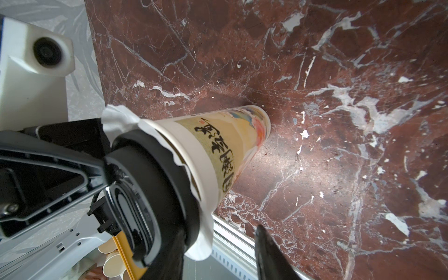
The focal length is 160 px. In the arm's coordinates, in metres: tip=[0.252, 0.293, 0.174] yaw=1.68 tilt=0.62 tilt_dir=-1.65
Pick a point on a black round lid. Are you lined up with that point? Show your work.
Black round lid: at (155, 175)
Spot straight below the gripper: (220, 230)
Offset right in the picture ≈ -0.032 m
Offset up in the picture ≈ 0.033 m
Picture right, in the arm's axes = (cos(yaw), sin(yaw)) = (cos(1.68), sin(1.68)) = (-0.109, 0.994)
Picture up, in the arm's axes = (-sin(yaw), cos(yaw)) = (-0.994, -0.109)
Move = offset right × picture right + offset up × picture up = -0.032 × (-0.109, 0.994) + 0.033 × (-0.994, -0.109) = (-0.029, -0.035) m
New position = tip + move = (0.252, 0.293) + (-0.029, -0.035) = (0.223, 0.258) m
Length of the move = √((-0.029)² + (-0.035)²) = 0.045 m
Lined up (within 0.02 m)? 0.045 ≥ 0.02, so no
